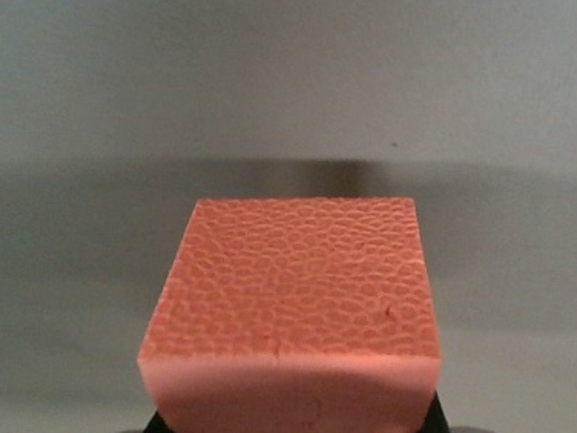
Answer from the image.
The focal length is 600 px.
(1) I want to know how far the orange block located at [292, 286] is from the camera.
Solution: 13.4 centimeters
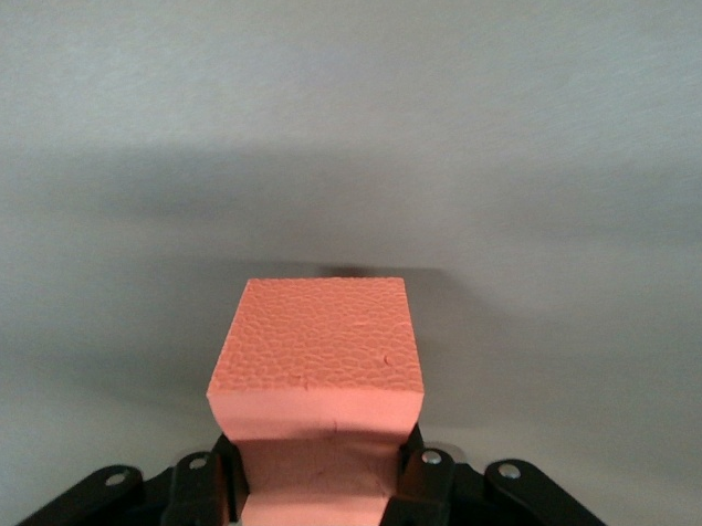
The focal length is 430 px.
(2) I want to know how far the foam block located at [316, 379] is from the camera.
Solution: 11.8 centimeters
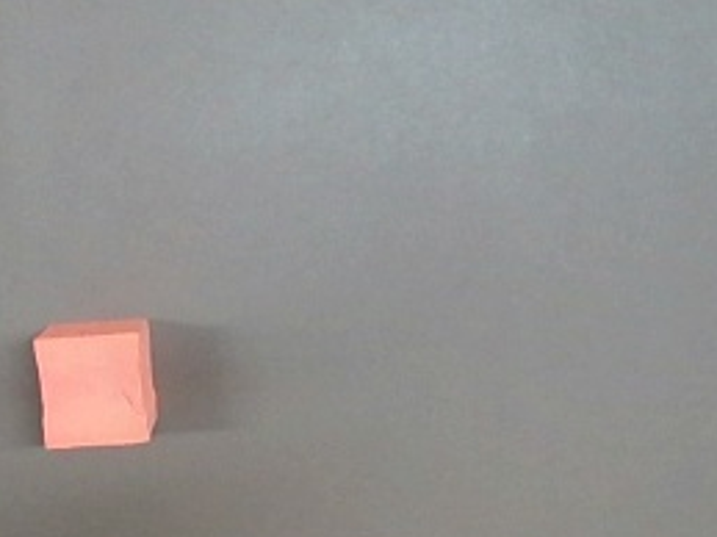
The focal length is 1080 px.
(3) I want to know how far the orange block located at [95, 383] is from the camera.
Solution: 57.9 centimeters
